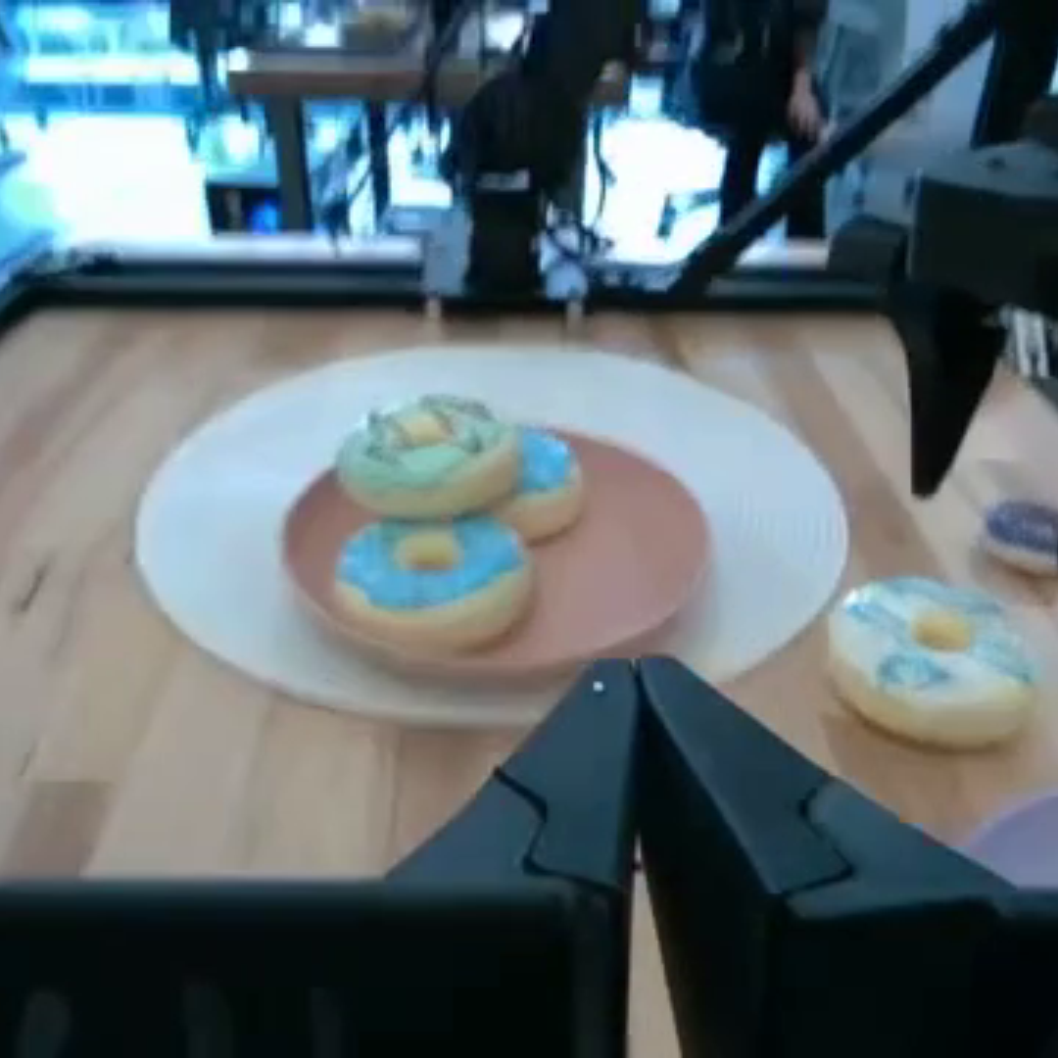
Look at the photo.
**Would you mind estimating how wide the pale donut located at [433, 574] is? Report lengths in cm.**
Looks like 7.9 cm.

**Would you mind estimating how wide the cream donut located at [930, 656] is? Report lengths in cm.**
Looks like 7.6 cm.

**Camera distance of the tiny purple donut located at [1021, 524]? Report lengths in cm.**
I'd say 47.5 cm.

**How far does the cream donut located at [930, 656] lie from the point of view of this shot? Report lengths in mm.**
Close to 365 mm.

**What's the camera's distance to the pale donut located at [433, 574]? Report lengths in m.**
The camera is 0.392 m from the pale donut located at [433, 574].

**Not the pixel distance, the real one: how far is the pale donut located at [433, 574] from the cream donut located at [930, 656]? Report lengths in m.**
My estimate is 0.198 m.

